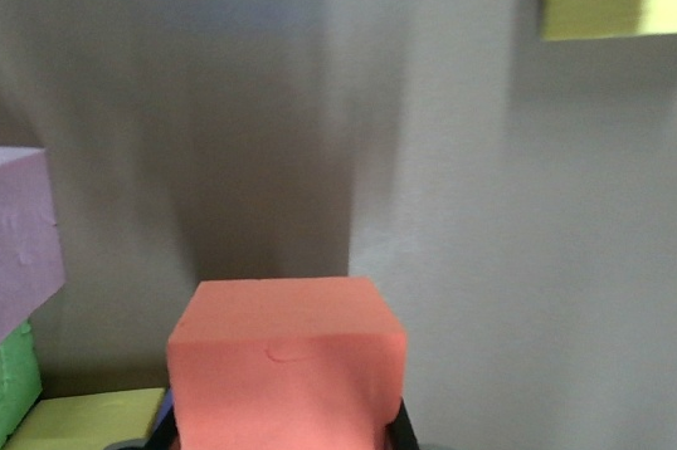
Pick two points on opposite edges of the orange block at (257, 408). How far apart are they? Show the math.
Physical span ≈ 5.8 cm
Opposite edges: (177, 413), (399, 401)
Apparent span = √((399 − 177)² + (413 − 401)²) = 222 px
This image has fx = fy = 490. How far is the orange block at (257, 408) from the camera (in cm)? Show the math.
Depth = focal length × physical span ÷ apparent span = 490 × 5.8 ÷ 222 = 12.8 cm
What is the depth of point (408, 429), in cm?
13.4
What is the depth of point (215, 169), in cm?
19.6
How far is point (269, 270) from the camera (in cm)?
21.4
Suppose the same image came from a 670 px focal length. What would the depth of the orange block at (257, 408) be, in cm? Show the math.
Depth = focal length × physical span ÷ apparent span = 670 × 5.8 ÷ 222 = 17.5 cm
